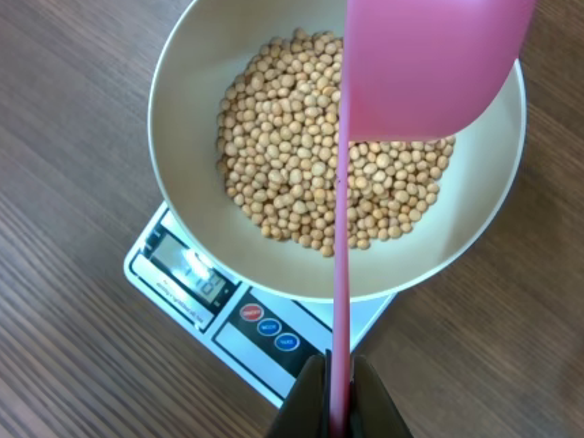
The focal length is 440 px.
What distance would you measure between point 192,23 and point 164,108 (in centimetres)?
4.2

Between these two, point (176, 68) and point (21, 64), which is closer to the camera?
point (176, 68)

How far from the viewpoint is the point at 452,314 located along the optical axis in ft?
0.89

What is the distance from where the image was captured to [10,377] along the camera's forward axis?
32.7cm

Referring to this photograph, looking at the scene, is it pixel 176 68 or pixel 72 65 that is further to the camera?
pixel 72 65

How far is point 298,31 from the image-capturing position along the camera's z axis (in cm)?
24.9

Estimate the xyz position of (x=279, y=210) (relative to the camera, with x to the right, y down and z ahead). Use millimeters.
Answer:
(-6, -5, 244)

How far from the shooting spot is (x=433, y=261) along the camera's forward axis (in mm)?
185

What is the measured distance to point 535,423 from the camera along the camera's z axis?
0.26 m

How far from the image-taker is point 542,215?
266 millimetres

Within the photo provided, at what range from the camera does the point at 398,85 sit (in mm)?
118

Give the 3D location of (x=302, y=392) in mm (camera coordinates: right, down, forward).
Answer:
(2, 29, 75)

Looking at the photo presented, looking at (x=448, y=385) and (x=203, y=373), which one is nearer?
(x=448, y=385)

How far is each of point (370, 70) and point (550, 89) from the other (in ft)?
0.72

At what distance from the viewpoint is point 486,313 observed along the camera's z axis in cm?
26.8

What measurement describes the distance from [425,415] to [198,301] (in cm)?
16.1

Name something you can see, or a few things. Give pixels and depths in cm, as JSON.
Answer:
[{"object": "pink scoop", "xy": [439, 42], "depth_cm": 10.8}]

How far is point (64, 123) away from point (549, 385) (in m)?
0.37
